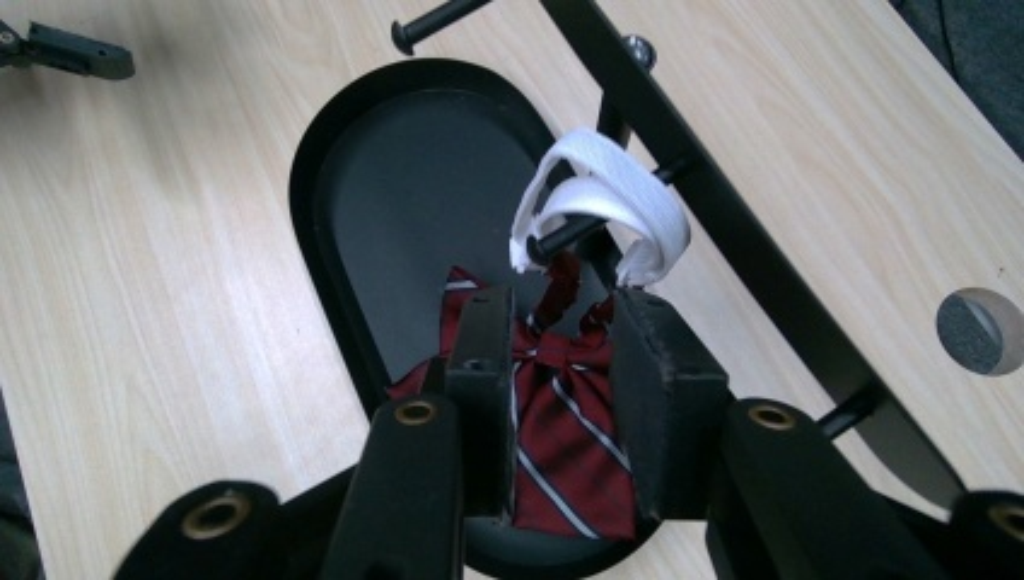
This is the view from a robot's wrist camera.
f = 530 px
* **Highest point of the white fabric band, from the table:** 18.7 cm
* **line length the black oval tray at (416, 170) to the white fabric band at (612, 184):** 22.8 cm
